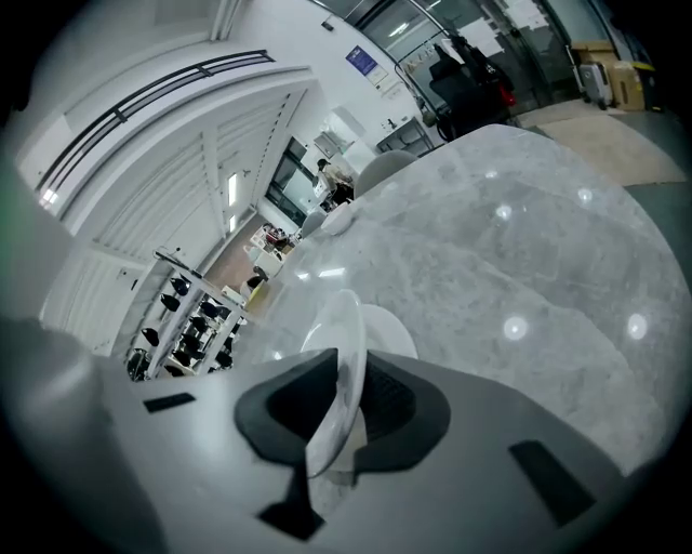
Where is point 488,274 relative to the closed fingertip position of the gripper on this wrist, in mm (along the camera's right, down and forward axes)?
(123, -50, 2)

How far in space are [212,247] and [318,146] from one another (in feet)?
15.589

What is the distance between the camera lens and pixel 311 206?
16.256ft

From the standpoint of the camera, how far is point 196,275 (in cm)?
108.7

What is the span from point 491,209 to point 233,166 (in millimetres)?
4326

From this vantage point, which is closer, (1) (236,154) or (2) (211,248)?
(1) (236,154)

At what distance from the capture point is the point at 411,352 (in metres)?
0.119

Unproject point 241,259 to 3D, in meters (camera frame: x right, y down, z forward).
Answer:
(-3.620, -0.416, 5.143)

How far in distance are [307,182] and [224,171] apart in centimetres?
229.7

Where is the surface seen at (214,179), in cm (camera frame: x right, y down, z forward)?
(-239.2, -168.2, 227.9)

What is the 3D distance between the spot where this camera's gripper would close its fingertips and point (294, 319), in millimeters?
241

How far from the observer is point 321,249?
0.495 m

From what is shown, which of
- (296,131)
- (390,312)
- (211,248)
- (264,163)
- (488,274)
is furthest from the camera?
(211,248)

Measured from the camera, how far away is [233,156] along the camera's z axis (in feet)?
8.221

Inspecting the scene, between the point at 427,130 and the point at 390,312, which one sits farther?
the point at 427,130

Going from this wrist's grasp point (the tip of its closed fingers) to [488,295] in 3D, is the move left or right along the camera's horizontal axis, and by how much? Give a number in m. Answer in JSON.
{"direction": "right", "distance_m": 0.116}

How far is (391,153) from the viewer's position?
1.704 feet

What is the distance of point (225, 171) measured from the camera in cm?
268.1

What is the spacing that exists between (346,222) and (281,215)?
5861 millimetres

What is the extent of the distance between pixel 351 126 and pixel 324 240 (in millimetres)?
2945

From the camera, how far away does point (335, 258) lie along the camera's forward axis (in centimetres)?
36.9

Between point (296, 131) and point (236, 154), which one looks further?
point (296, 131)

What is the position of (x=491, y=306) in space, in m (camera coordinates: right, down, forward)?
(0.108, 0.026, 0.096)

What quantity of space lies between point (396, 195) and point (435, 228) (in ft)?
0.650

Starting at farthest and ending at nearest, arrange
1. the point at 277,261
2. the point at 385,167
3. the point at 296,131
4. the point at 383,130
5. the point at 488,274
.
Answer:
the point at 296,131 > the point at 383,130 > the point at 277,261 > the point at 385,167 > the point at 488,274

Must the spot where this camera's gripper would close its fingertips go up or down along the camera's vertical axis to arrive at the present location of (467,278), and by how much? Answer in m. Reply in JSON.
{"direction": "up", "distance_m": 0.047}

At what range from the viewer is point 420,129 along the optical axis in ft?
6.376
